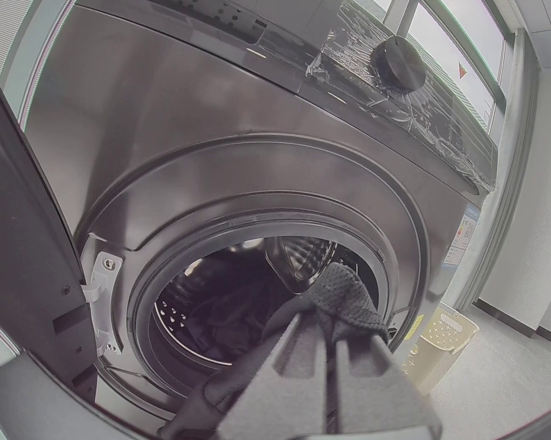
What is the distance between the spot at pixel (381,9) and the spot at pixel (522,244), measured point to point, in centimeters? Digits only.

233.5

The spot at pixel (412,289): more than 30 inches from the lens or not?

no

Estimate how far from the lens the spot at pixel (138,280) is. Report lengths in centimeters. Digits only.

19.2

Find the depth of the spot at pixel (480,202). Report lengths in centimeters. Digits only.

26.7

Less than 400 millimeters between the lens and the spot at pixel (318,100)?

yes

